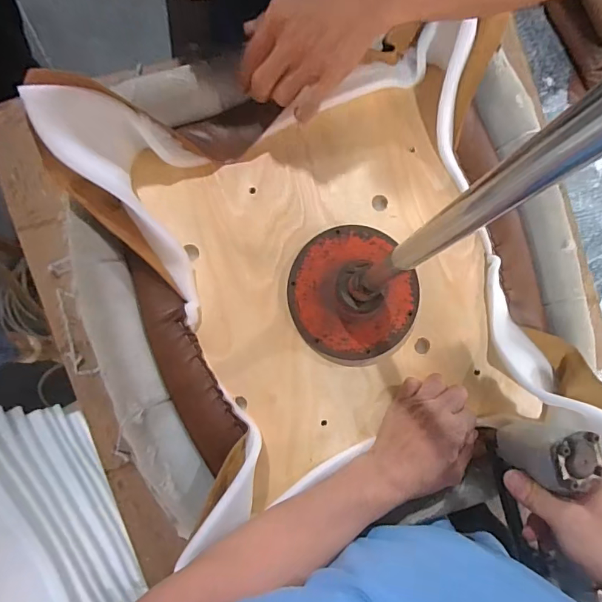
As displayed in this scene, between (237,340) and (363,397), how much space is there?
0.509ft

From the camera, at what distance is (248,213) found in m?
0.50

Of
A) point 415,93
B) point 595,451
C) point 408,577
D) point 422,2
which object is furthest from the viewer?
point 415,93

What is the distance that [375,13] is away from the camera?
0.42m

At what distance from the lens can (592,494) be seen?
1.123 feet

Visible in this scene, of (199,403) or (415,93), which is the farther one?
(415,93)

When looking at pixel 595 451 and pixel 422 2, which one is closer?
pixel 595 451

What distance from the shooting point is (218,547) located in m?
0.33

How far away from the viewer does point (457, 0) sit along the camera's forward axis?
1.334 feet

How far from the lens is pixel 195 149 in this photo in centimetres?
49.3

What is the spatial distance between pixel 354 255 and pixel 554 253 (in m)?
0.23

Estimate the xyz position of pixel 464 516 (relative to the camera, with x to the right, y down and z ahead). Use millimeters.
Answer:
(219, 288, 533)

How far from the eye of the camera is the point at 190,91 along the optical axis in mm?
491

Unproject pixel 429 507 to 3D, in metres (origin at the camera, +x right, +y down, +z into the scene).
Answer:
(0.145, 0.231, 0.448)

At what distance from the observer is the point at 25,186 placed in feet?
1.69

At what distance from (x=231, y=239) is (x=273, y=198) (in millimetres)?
66

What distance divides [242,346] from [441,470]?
24.6 cm

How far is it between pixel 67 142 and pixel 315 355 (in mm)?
300

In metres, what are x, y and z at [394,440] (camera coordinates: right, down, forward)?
(0.100, 0.149, 0.437)

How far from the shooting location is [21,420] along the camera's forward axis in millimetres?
935

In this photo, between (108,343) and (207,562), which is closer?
(207,562)

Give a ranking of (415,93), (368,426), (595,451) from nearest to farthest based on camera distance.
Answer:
(595,451) → (368,426) → (415,93)

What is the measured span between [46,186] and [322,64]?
1.080ft
